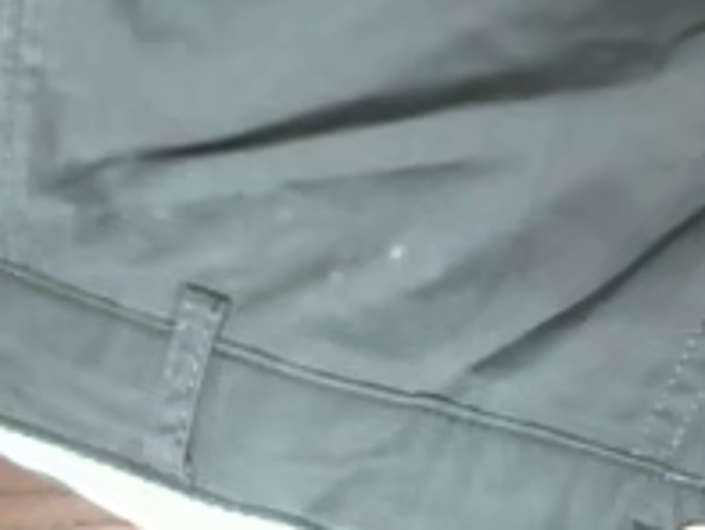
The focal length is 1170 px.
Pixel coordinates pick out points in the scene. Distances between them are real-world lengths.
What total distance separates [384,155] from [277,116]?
0.084 feet

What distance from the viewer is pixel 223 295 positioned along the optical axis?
0.880ft

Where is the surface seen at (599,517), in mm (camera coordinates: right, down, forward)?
(55, 55, 255)

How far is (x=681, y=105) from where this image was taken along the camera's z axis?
0.242 m

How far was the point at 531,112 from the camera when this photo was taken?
249mm

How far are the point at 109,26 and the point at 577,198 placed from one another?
0.112m

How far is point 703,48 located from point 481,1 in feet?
0.161

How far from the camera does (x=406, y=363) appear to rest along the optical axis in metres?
0.261

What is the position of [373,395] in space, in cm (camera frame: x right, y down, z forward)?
(0.6, 2.9, 26.3)

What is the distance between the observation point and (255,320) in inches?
10.52

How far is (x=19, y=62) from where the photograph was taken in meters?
0.273

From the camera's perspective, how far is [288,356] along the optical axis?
0.266m

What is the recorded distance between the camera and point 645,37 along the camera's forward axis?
0.242m

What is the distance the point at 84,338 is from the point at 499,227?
9.8cm

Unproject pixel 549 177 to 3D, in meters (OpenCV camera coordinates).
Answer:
(0.043, -0.019, 0.249)

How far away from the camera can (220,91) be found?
26.4cm
